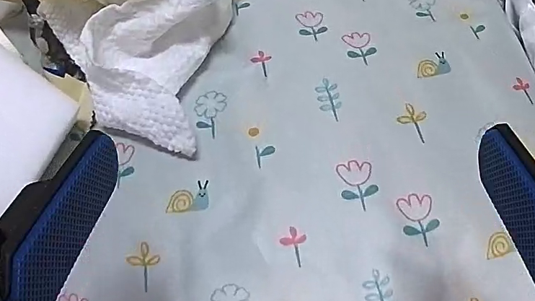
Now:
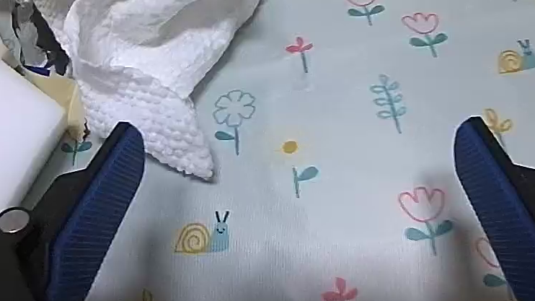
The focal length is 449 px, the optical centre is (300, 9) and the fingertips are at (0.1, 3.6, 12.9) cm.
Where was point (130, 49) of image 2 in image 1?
[129, 59]
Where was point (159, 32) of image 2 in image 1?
[152, 46]
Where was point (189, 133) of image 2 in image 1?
[179, 119]
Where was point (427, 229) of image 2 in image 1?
[358, 191]
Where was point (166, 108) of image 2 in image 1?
[160, 101]
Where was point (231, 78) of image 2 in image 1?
[208, 82]
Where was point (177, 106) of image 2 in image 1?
[169, 99]
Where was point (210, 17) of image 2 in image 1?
[192, 34]
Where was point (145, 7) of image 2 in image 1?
[142, 25]
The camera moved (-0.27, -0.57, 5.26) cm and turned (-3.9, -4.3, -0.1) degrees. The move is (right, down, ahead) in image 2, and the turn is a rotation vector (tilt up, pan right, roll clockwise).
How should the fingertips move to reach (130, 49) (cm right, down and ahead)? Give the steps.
Same point in image 1: (129, 59)
Lens distortion: too large to triangulate
Depth ≈ 15.9 cm
Right of the camera ≈ -6.3 cm
Down from the camera ≈ 1.5 cm
Offset = (right, down, depth) - fingertips = (-6.3, 1.5, 15.9) - (0.1, 3.6, 12.9) = (-6.4, -2.1, 3.0) cm
Would the fingertips close on that exact spot? no
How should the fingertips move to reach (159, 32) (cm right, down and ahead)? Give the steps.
Same point in image 1: (152, 46)
Lens distortion: too large to triangulate
Depth ≈ 16.5 cm
Right of the camera ≈ -5.4 cm
Down from the camera ≈ 0.9 cm
Offset = (right, down, depth) - fingertips = (-5.4, 0.9, 16.5) - (0.1, 3.6, 12.9) = (-5.5, -2.7, 3.6) cm
Would the fingertips close on that exact spot? no
